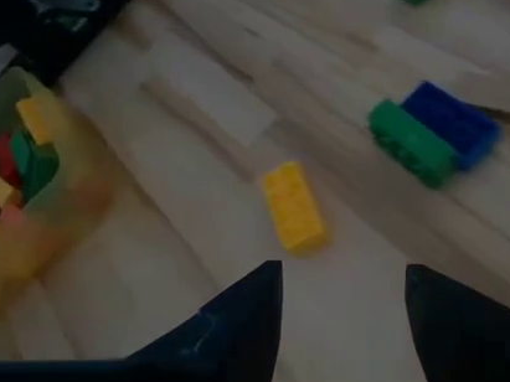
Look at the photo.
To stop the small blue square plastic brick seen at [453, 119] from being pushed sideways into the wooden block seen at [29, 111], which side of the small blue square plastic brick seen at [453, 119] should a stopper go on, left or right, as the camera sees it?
left
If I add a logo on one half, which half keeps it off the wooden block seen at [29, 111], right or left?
right
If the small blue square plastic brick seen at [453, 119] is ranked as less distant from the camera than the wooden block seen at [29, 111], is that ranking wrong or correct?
correct
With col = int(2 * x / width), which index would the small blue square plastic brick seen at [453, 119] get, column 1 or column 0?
column 1
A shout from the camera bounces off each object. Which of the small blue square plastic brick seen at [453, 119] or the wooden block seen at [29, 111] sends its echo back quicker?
the small blue square plastic brick
